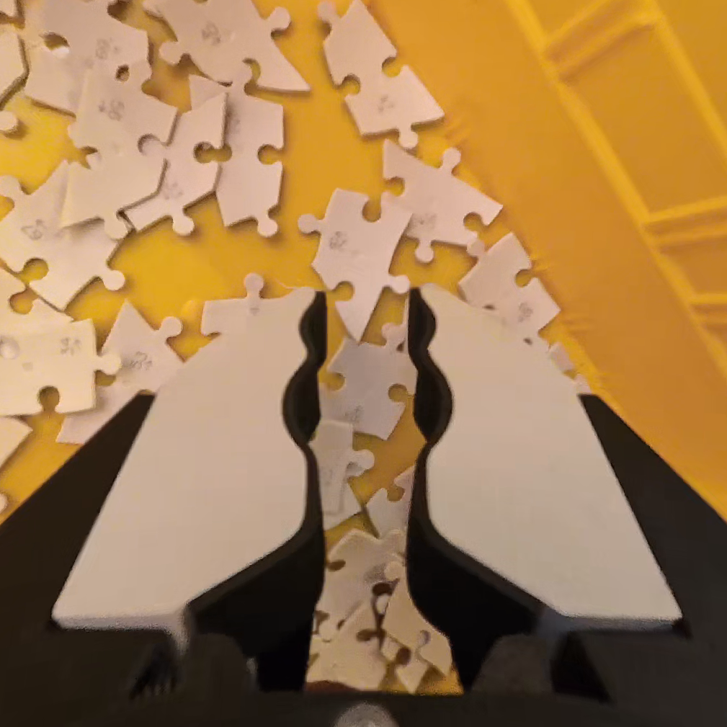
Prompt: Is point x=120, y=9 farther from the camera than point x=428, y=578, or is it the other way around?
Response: point x=120, y=9

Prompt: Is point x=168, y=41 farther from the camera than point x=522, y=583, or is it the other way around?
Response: point x=168, y=41

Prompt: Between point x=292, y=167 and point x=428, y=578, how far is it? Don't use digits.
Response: twelve centimetres

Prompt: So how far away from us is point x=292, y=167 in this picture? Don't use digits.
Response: sixteen centimetres

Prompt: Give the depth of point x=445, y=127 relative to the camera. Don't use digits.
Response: seventeen centimetres

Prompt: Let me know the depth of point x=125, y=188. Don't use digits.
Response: fifteen centimetres

